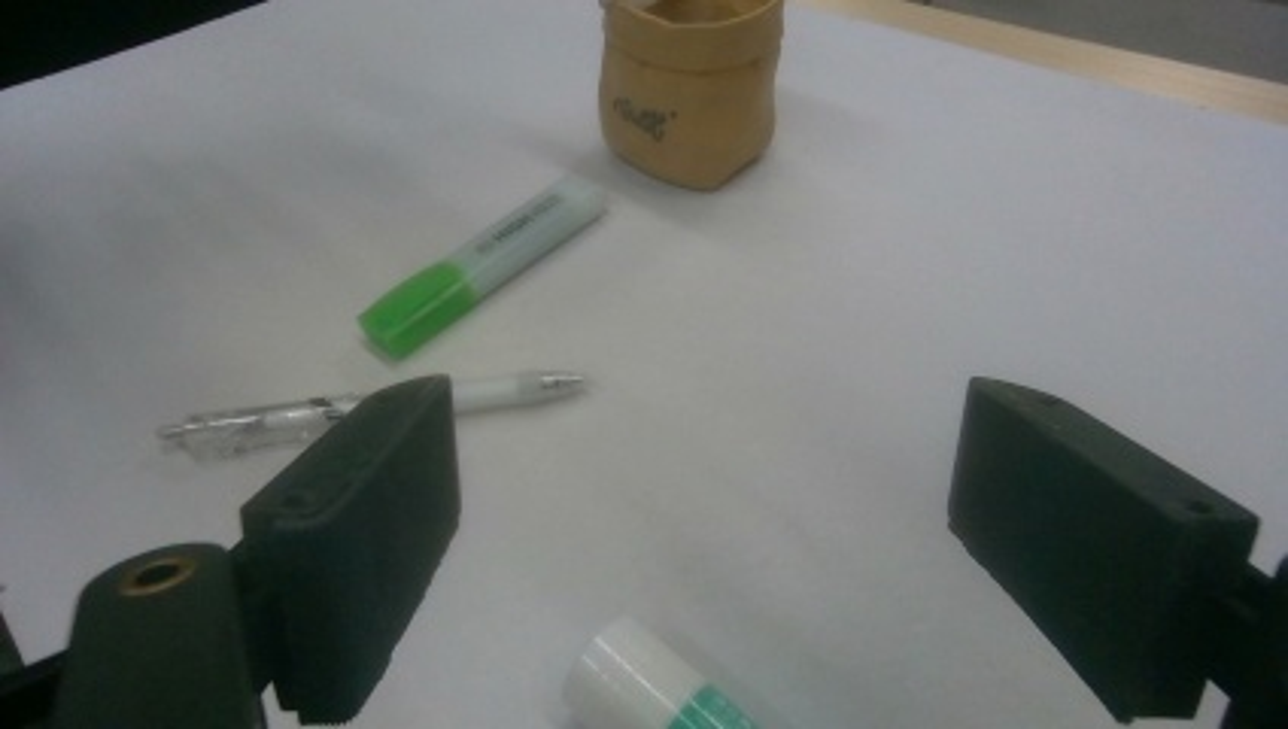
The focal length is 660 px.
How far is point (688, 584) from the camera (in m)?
0.188
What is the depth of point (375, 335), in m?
0.249
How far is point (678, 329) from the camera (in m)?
0.255
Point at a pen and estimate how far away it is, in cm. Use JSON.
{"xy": [226, 432], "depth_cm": 22.5}
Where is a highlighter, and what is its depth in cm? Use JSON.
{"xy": [441, 296], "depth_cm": 25.6}
